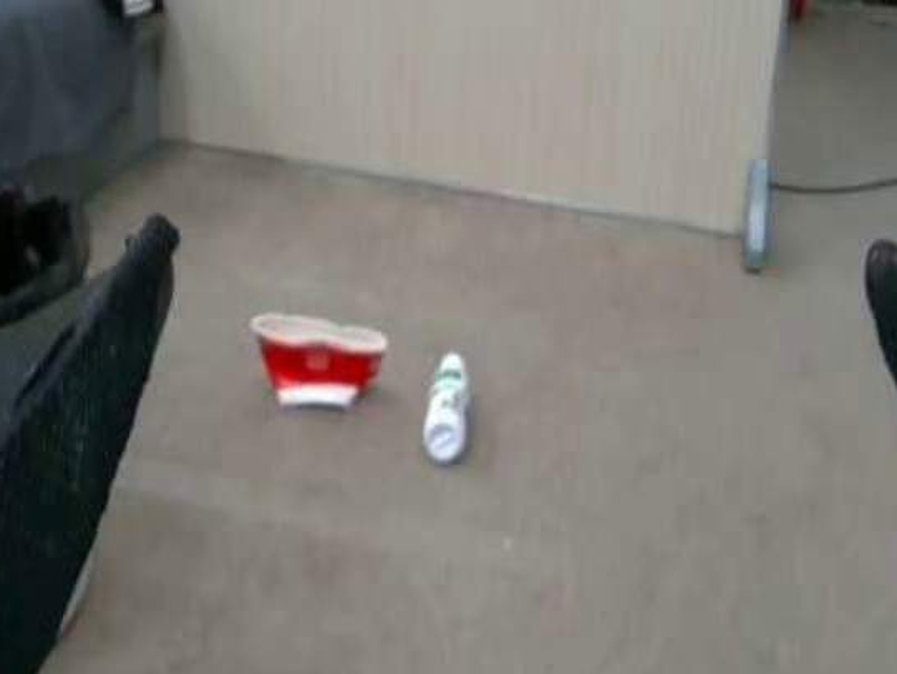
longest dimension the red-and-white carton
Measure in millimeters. 142 mm
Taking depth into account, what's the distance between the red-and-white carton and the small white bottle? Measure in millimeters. 166 mm
